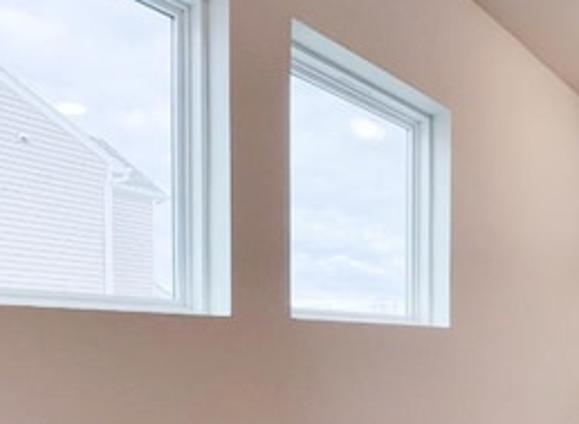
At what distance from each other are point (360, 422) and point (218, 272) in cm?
58

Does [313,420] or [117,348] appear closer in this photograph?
[117,348]

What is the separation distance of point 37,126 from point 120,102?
19cm

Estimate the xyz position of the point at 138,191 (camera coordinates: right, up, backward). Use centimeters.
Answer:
(-32, 3, -137)

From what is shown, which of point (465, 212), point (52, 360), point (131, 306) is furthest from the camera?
point (465, 212)

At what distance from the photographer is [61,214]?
1.25 meters

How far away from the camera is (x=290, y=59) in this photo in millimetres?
1586

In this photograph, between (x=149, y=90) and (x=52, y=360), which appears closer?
(x=52, y=360)

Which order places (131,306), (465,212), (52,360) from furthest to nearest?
1. (465,212)
2. (131,306)
3. (52,360)

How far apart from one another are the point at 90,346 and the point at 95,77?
57cm

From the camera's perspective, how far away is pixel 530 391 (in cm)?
224

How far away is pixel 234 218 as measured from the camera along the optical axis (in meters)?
1.37

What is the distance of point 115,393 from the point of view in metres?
1.12

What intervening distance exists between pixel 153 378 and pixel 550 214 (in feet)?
6.51

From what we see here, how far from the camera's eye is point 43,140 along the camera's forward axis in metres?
1.26

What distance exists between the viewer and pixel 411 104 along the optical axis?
201cm

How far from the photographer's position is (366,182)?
190cm

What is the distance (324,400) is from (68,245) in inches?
27.1

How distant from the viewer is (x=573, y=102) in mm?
2825

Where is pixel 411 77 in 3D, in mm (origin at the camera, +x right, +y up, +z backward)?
(386, 395, -1905)

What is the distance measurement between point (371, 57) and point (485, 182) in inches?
27.0

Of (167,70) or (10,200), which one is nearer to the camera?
(10,200)

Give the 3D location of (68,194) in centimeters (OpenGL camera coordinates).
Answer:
(-42, 2, -127)
